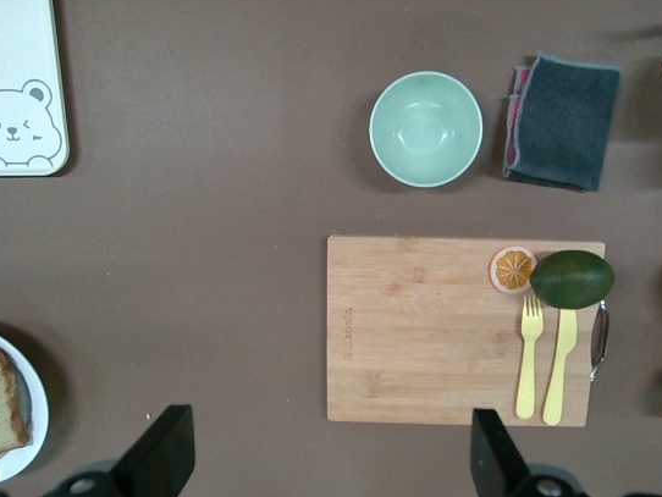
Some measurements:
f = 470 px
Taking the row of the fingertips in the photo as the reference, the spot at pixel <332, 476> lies below it.
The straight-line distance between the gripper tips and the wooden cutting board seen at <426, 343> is 430 mm.
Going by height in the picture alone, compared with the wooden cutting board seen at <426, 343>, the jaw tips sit lower.
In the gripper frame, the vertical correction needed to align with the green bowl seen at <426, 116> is 164 mm up.
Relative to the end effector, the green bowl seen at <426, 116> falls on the right.
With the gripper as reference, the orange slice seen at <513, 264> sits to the right.
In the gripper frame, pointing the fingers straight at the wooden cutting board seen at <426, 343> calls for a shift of 87 mm right and 107 mm down.
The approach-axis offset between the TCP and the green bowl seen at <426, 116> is 394 mm.
